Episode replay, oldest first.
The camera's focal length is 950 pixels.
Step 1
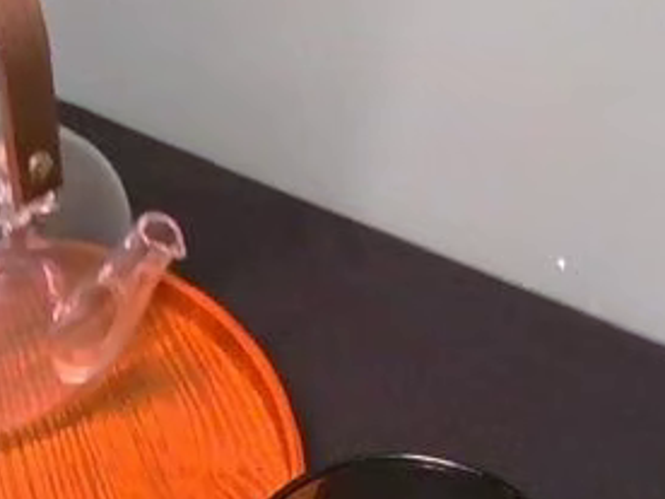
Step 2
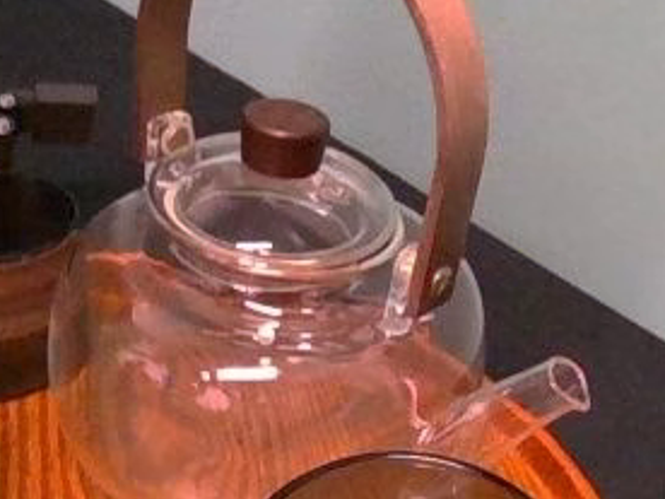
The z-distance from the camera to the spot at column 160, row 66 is 316 millimeters.
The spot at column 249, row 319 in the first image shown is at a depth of 402 millimeters.
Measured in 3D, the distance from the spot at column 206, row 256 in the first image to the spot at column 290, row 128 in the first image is 94 millimeters.
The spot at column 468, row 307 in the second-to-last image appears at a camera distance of 415 millimeters.
